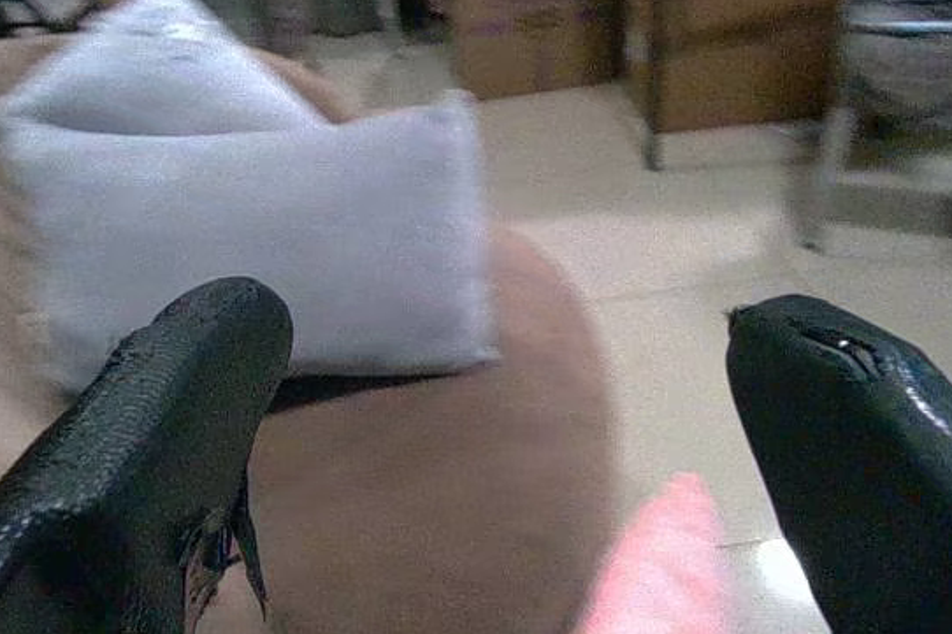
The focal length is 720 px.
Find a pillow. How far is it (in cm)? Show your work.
Position in the image: (359, 218)
Endpoints: (41, 250), (483, 230)
Size in the image = √((483 − 41)² + (250 − 230)²) = 442 px
True size ≈ 37.2 cm
Distance from the camera = focal length × true size ÷ size in the image = 720 × 37.2 ÷ 442 = 60.6 cm
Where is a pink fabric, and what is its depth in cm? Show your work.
Position in the image: (656, 622)
Endpoints: (593, 594), (725, 578)
Size in the image = √((725 − 593)² + (594 − 578)²) = 133 px
True size ≈ 10.6 cm
Distance from the camera = focal length × true size ÷ size in the image = 720 × 10.6 ÷ 133 = 57.4 cm
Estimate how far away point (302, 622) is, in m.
0.51
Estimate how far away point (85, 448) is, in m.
0.06
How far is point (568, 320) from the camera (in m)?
0.77
